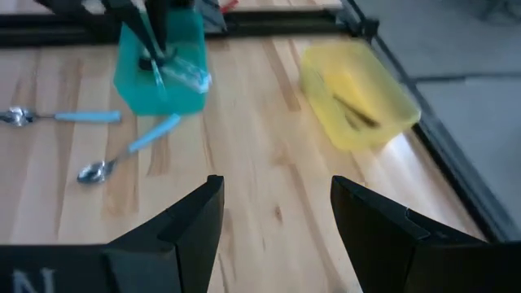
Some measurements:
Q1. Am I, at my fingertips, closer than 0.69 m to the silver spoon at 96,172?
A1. yep

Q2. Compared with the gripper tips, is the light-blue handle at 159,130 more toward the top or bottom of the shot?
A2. top

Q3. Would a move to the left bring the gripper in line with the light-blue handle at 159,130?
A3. yep

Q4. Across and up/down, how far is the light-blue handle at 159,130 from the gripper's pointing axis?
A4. left 6.1 in, down 2.4 in

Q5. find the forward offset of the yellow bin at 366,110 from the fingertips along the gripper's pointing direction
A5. 14.6 in

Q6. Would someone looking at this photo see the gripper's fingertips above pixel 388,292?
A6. yep

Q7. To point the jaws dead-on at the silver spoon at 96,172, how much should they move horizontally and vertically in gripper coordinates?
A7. left 8.7 in, down 3.8 in

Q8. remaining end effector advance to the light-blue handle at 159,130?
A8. 10.7 in

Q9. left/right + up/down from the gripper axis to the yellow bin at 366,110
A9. right 7.2 in, down 2.1 in

